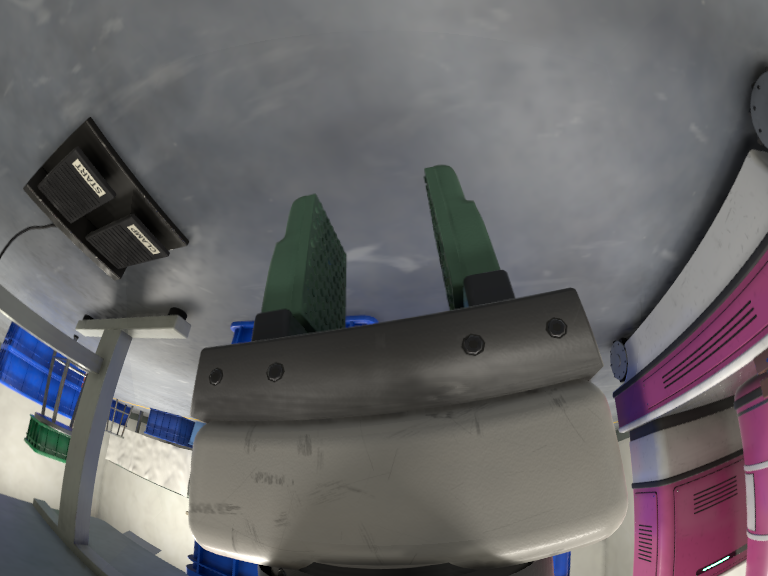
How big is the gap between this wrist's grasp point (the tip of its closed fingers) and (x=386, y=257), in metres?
0.387

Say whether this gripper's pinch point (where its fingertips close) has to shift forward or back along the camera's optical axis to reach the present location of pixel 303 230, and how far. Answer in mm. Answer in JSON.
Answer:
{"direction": "back", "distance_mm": 23}

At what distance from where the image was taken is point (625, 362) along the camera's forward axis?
26.07 inches

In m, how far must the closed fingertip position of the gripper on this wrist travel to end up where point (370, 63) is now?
0.233

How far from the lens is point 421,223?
0.448 m

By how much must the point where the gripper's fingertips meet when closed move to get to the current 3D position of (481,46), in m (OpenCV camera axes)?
(0.093, -0.198, 0.112)

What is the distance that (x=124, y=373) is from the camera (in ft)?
5.023

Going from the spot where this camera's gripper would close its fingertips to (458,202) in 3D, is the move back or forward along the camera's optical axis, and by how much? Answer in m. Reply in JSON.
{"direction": "back", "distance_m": 0.033}

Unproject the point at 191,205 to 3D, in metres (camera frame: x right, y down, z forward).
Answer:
(-0.293, -0.126, 0.430)

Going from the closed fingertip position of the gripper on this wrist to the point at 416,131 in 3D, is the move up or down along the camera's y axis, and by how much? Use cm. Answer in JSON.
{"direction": "up", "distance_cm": 14.2}

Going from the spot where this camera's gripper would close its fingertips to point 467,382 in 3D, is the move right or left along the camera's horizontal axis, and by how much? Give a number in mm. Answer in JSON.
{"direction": "right", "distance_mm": 17}

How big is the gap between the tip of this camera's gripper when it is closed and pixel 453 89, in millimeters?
241

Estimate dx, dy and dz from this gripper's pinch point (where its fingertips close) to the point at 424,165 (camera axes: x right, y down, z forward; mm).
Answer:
(49, -116, 239)

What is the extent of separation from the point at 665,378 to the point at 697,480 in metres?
0.284

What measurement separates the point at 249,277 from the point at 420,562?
60.4 cm

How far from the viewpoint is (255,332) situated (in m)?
0.083

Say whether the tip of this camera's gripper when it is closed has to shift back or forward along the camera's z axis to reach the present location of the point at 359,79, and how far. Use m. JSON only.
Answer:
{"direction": "forward", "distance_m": 0.152}

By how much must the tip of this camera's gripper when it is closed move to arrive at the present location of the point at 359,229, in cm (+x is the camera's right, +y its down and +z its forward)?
(-3.4, -5.5, 33.7)

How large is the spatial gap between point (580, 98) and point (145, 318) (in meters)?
0.999

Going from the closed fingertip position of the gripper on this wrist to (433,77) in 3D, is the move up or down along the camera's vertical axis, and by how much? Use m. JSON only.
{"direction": "up", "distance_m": 0.178}
